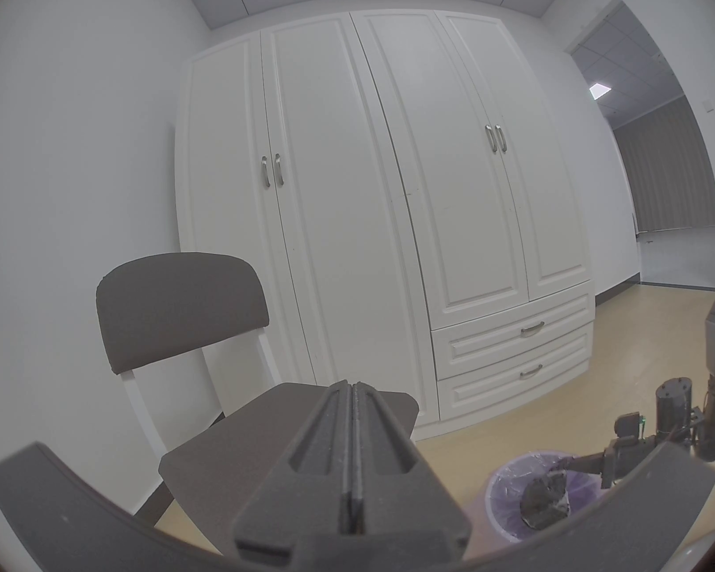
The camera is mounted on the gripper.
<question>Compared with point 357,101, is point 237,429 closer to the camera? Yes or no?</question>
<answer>yes</answer>
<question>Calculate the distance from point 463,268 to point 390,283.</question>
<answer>about 246 millimetres</answer>
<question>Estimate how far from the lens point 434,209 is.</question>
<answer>about 685 millimetres</answer>
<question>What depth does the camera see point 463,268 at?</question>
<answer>about 707 millimetres</answer>
